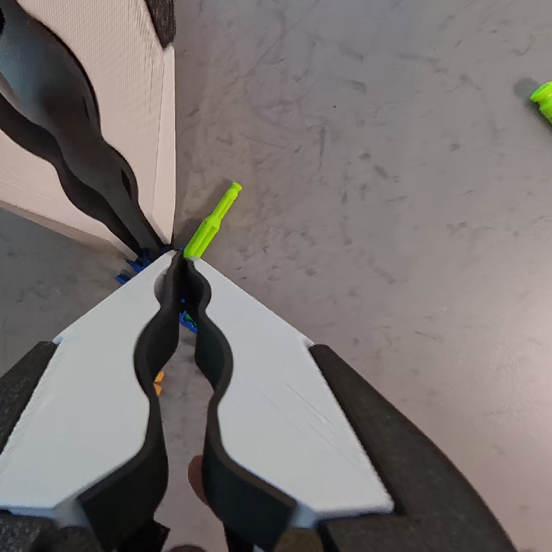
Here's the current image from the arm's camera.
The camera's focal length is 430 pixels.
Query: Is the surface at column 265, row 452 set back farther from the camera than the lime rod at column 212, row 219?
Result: no
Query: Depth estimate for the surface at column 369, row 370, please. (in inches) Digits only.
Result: 6.6
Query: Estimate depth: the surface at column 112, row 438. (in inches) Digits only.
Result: 2.7
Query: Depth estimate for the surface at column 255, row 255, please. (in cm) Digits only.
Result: 15.9
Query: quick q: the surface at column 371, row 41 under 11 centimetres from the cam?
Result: no
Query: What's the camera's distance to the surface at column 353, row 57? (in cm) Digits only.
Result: 15.0
